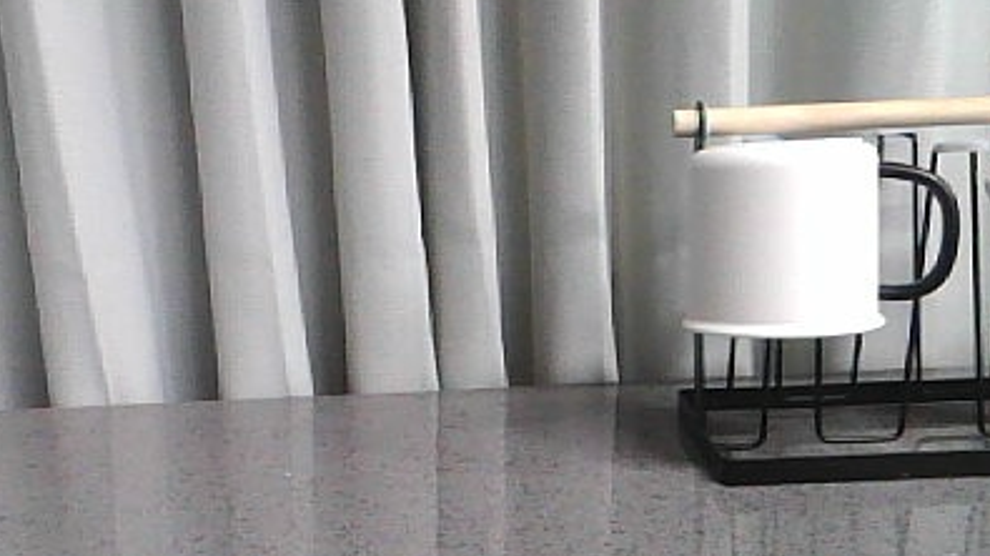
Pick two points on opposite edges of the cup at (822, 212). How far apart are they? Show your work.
True span: about 8.7 cm
Opposite edges: (822, 139), (822, 334)
Apparent span = 334 - 139 = 195 px
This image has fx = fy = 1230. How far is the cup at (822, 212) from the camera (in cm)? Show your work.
Depth = focal length * true span / apparent span = 1230 * 8.7 / 195 = 54.9 cm
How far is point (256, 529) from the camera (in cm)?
55.4
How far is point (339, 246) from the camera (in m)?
0.77
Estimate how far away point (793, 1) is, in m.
0.78
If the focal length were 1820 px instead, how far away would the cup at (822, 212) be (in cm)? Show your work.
Depth = focal length * true span / apparent span = 1820 * 8.7 / 195 = 81.2 cm
